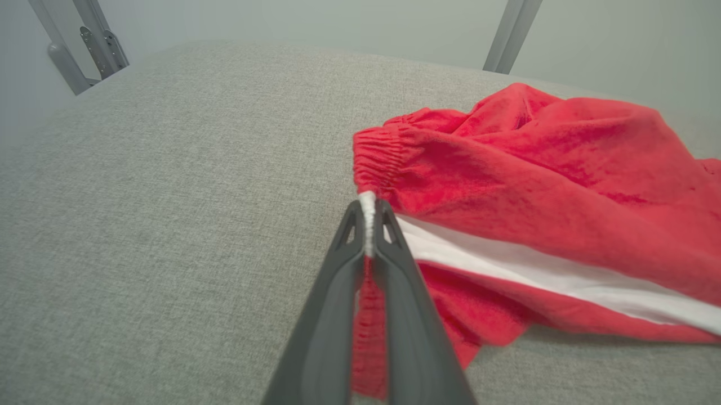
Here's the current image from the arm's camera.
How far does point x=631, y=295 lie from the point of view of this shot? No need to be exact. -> Roughly 12 cm from the viewpoint.
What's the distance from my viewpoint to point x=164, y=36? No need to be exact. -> I'd estimate 65 cm.
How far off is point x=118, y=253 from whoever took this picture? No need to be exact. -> The depth is 14 cm.
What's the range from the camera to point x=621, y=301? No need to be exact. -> 12 cm from the camera.
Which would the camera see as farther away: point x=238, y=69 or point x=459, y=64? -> That would be point x=459, y=64.
